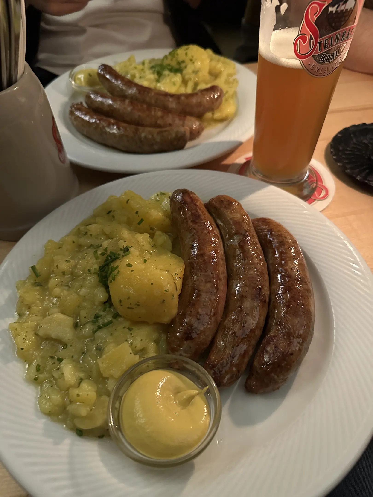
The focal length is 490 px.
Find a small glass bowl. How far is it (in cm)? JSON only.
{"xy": [183, 370], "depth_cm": 32.8}
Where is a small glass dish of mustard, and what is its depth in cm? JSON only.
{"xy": [164, 411], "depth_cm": 30.0}
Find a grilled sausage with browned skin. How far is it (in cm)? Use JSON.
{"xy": [238, 293], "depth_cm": 35.9}
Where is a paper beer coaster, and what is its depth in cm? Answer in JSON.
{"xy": [315, 174], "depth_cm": 49.0}
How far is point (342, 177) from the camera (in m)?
0.489
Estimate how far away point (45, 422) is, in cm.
31.9
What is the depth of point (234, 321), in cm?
34.6
